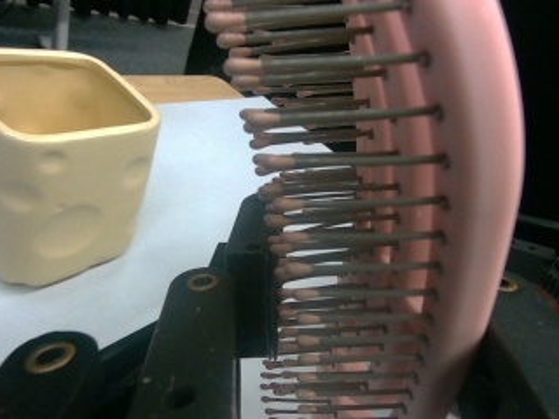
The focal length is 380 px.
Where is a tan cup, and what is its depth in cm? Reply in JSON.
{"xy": [49, 124], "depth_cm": 24.0}
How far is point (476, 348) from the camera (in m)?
0.064
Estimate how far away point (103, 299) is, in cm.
23.9
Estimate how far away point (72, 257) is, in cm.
22.2
